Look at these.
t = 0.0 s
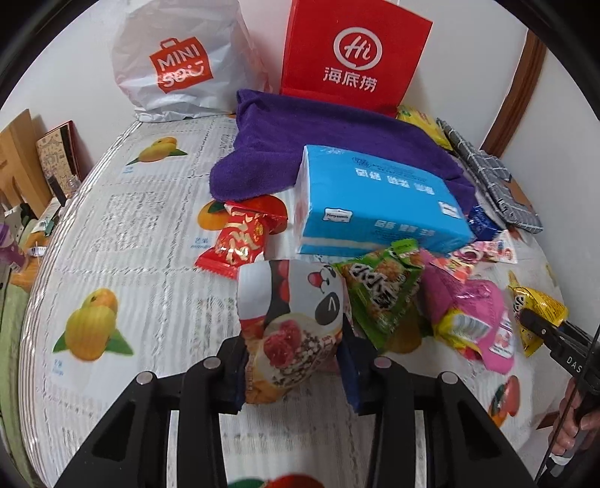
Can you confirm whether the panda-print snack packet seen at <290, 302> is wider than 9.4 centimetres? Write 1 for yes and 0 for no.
0
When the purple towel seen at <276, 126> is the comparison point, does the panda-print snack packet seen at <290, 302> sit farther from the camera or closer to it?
Closer
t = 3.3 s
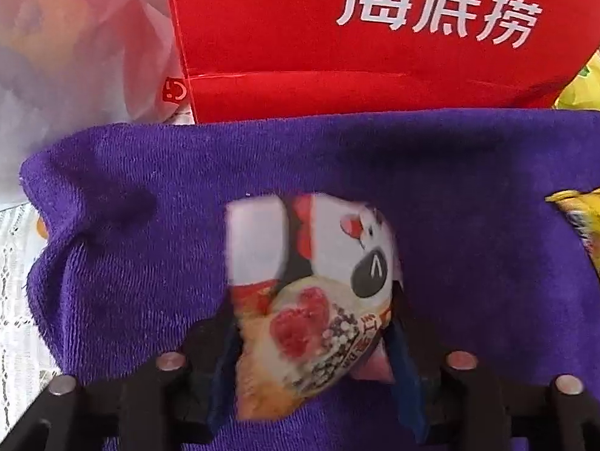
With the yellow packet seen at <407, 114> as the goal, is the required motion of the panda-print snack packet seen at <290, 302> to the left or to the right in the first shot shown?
Right
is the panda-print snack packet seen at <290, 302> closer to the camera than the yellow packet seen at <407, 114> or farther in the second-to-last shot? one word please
Closer
